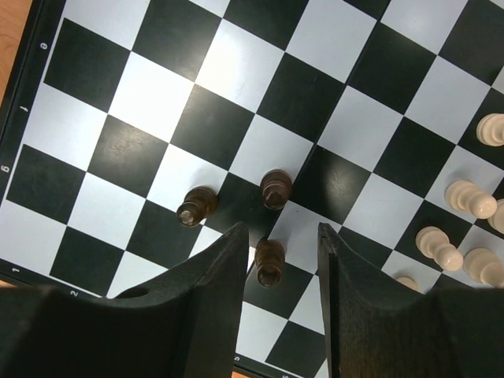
The scene depth at the dark pawn @ (x=198, y=206) is 151 mm.
The chessboard @ (x=175, y=94) is located 82 mm from the end effector's fingertips.
For the fingers to line up with the dark pawn @ (x=198, y=206), the hand should shift 38 mm to the left.
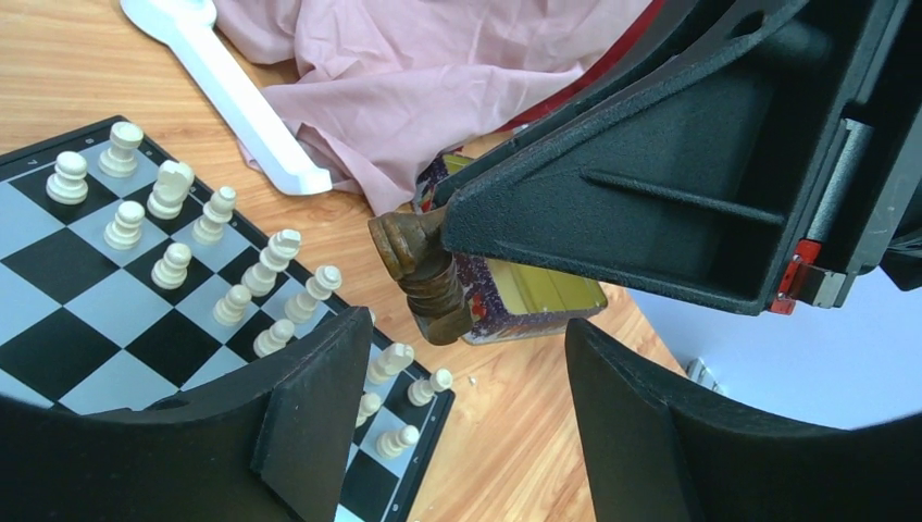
The scene depth at the board @ (x=90, y=321) is 215 mm.
The pink garment @ (x=424, y=70) is located 305 mm from the end effector's fingertips.
For the fingers to line up with the board @ (x=90, y=321), the hand should shift 176 mm to the left.
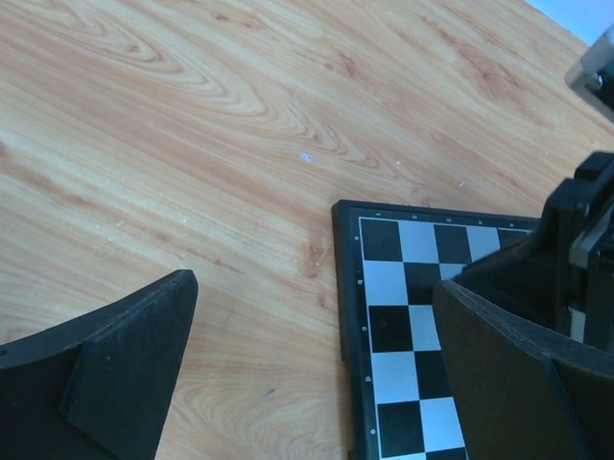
The scene depth at the chessboard @ (x=405, y=246) is 306 mm.
For the fingers to line up with the chessboard @ (x=405, y=246), the hand should shift 65 mm to the right.
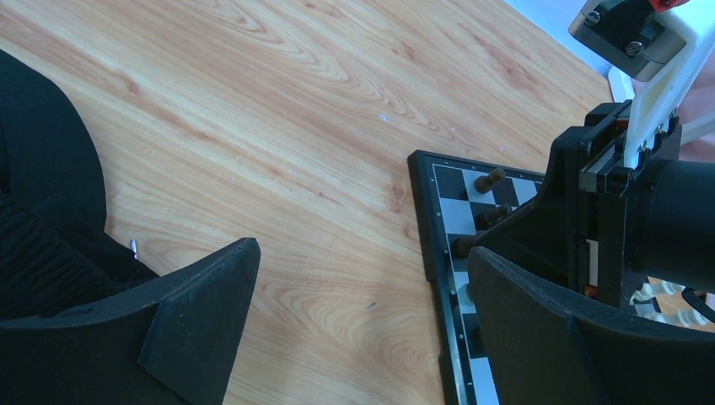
The scene depth at the chessboard @ (x=450, y=202) is 309 mm.
For the fingers to line up with the chessboard @ (x=450, y=202), the hand should shift 72 mm to the right.
